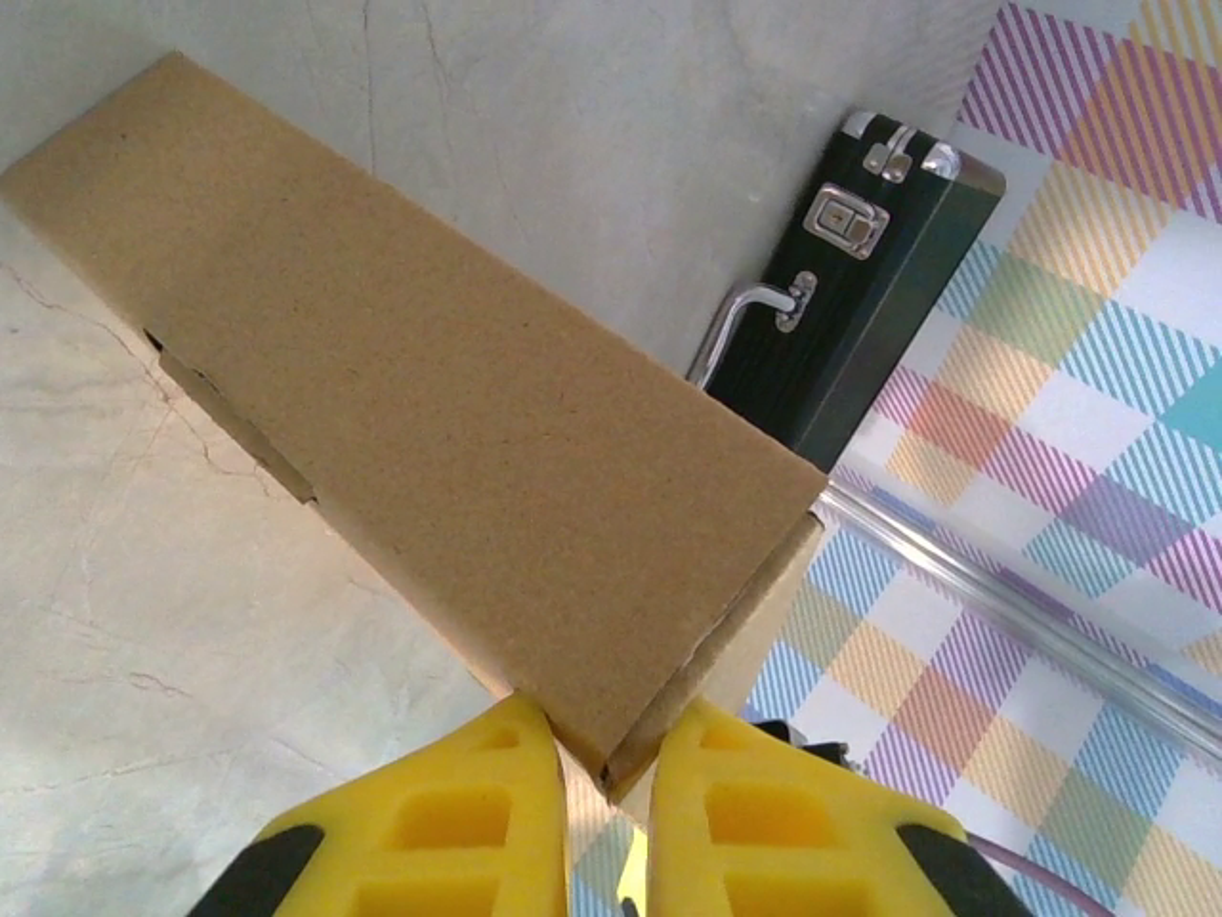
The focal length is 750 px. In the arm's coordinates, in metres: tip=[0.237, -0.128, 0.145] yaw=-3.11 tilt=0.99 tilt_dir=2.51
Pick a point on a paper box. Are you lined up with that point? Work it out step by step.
Paper box: pixel (440, 421)
Going straight down, the gripper lands at: (53, 268)
Gap right in the image ≈ 0.016 m
Gap up in the image ≈ 0.017 m (measured in the arm's xy plane; from this camera angle, the point appears below the landing spot)
Image right, in the arm's axes = (cos(yaw), sin(yaw)) = (cos(-3.11), sin(-3.11)) = (-1.000, -0.032)
Image up, in the arm's axes = (-sin(yaw), cos(yaw)) = (0.032, -1.000)
Move = gap right * image right + gap up * image up = 0.016 * (-1.000, -0.032) + 0.017 * (0.032, -1.000) = (-0.015, -0.018) m
Goal = tip + move = (0.237, -0.128) + (-0.015, -0.018) = (0.222, -0.146) m
Length of the move = sqrt((-0.015)^2 + (-0.018)^2) = 0.023 m
Lined up (within 0.02 m)? 0.023 >= 0.02, so no
